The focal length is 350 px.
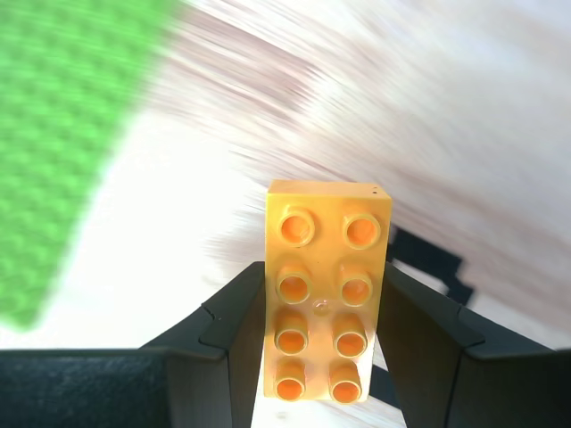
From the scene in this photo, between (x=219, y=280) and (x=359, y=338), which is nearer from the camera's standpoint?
(x=359, y=338)

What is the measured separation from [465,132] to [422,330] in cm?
17.5

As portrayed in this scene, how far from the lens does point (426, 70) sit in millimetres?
210

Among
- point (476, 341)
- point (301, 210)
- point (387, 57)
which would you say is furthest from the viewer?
point (387, 57)

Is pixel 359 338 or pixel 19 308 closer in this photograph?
pixel 359 338

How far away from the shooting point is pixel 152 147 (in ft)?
0.725

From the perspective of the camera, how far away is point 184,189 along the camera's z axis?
0.727ft

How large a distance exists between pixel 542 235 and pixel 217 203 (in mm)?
200

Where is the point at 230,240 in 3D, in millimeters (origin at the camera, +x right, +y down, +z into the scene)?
(-38, 17, 222)

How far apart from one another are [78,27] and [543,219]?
0.310m

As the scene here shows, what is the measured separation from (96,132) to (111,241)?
70 millimetres

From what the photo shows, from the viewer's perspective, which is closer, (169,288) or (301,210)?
(301,210)

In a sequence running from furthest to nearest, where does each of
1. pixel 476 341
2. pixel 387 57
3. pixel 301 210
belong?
pixel 387 57 > pixel 301 210 > pixel 476 341

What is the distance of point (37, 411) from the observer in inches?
1.40

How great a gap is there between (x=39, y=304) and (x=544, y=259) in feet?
1.059

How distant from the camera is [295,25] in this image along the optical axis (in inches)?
8.36

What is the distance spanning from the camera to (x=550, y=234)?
0.212 meters

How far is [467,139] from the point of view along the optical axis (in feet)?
0.693

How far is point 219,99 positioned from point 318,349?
168 mm

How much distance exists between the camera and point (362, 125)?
0.702ft

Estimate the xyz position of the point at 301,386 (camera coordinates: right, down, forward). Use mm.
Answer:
(3, 50, 102)

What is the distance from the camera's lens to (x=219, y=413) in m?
0.055

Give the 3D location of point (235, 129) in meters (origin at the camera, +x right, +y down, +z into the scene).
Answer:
(-0.034, -0.052, 0.218)
